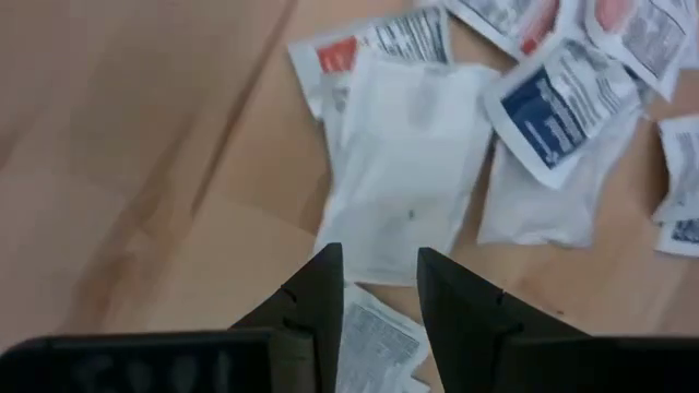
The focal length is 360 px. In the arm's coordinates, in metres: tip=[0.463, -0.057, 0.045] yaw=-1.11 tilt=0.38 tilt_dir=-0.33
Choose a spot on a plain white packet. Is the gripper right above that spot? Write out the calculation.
Plain white packet: at (416, 131)
Going straight down, the gripper lands at: (357, 243)
Offset right in the image ~ 0.018 m
Offset up in the image ~ 0.043 m
Image right, in the arm's axes = (cos(yaw), sin(yaw)) = (cos(-1.11), sin(-1.11)) = (0.445, -0.896)
Image up, in the arm's axes = (-sin(yaw), cos(yaw)) = (0.896, 0.445)
Move = offset right * image right + offset up * image up = 0.018 * (0.445, -0.896) + 0.043 * (0.896, 0.445) = (0.047, 0.003) m
Target = tip + move = (0.463, -0.057) + (0.047, 0.003) = (0.510, -0.054) m
Distance to move = sqrt(0.047**2 + 0.003**2) = 0.047 m
Lined up (within 0.02 m)? 0.047 >= 0.02, so no
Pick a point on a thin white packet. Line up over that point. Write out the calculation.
Thin white packet: at (678, 209)
Going straight down, the gripper lands at: (357, 243)
Offset right in the image ~ 0.163 m
Offset up in the image ~ 0.009 m
Image right, in the arm's axes = (cos(yaw), sin(yaw)) = (cos(-1.11), sin(-1.11)) = (0.445, -0.896)
Image up, in the arm's axes = (-sin(yaw), cos(yaw)) = (0.896, 0.445)
Move = offset right * image right + offset up * image up = 0.163 * (0.445, -0.896) + 0.009 * (0.896, 0.445) = (0.081, -0.142) m
Target = tip + move = (0.463, -0.057) + (0.081, -0.142) = (0.544, -0.199) m
Distance to move = sqrt(0.081**2 + (-0.142)**2) = 0.163 m
Already lined up (within 0.02 m)? 0.163 >= 0.02, so no
